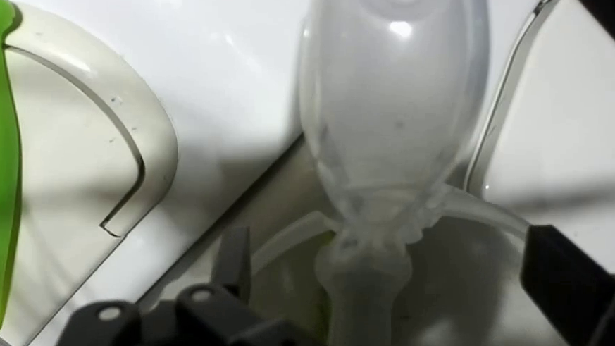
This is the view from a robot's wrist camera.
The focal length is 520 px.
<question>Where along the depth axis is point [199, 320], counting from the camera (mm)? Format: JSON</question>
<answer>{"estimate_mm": 106}</answer>
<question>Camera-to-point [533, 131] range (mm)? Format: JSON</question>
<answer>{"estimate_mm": 282}</answer>
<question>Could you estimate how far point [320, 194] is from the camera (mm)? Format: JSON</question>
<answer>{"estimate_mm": 254}</answer>
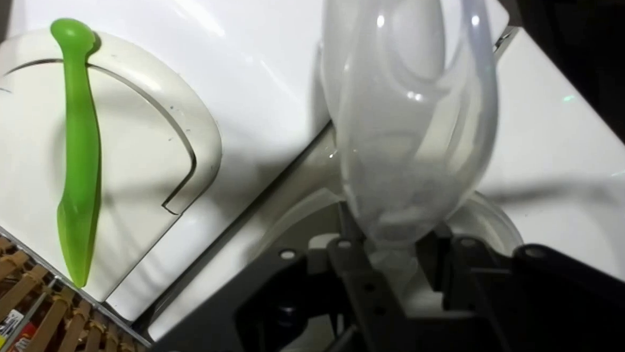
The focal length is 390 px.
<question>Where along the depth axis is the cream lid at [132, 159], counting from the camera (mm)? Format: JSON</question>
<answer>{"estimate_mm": 225}</answer>
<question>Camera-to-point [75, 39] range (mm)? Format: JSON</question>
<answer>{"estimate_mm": 193}</answer>
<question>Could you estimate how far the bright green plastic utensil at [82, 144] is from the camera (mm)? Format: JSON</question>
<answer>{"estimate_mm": 215}</answer>
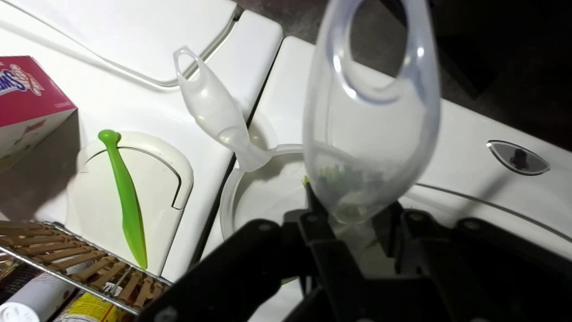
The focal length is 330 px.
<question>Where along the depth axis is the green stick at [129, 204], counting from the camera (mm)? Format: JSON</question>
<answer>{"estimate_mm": 368}</answer>
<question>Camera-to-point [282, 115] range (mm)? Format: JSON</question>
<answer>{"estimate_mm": 394}</answer>
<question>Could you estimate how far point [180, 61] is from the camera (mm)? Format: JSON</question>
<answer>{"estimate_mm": 246}</answer>
